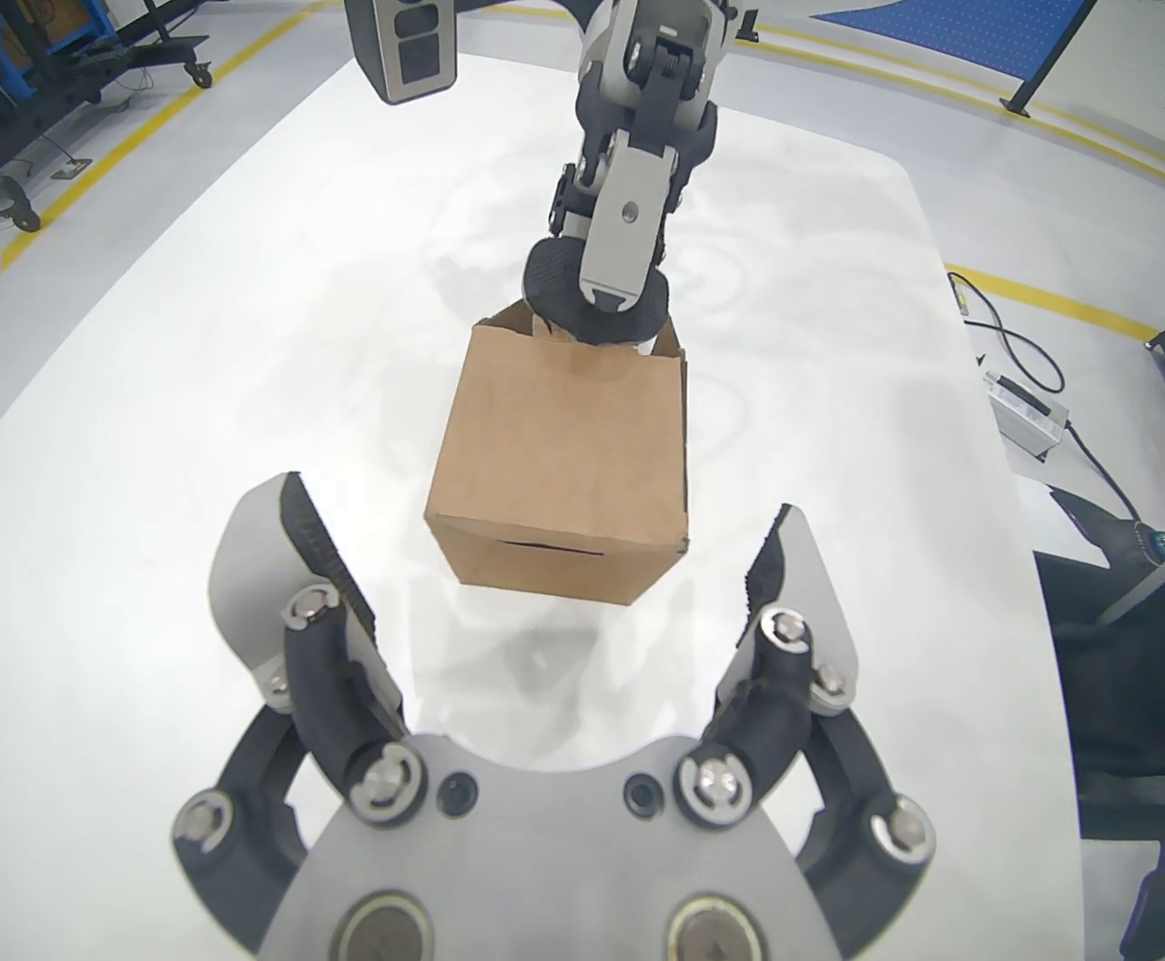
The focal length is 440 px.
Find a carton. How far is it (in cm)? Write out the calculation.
Pixel: (564, 474)
Endpoints: (444, 438), (686, 465)
Size in pixels = sqrt((686 - 444)^2 + (465 - 438)^2) = 244 px
True size ≈ 7.9 cm
Distance from the camera = focal length * true size / size in pixels = 440 * 7.9 / 244 = 14.2 cm
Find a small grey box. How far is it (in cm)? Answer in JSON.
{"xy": [1024, 410], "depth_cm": 99.0}
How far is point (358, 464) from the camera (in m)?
0.22
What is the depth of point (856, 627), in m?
0.21
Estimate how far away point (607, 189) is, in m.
0.13
